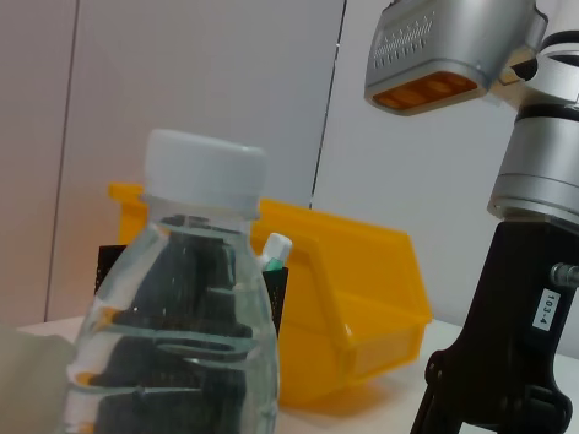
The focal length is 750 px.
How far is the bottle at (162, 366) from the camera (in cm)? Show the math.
Actual span ≈ 5.4 cm
Edges: (76, 355), (278, 381)
Span in the image = √((278 − 76)² + (381 − 355)²) = 204 px
Depth = focal length × actual span ÷ span in the image = 750 × 5.4 ÷ 204 = 19.9 cm
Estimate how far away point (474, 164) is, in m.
0.858
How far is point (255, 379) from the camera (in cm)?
20.3
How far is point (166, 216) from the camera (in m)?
0.193
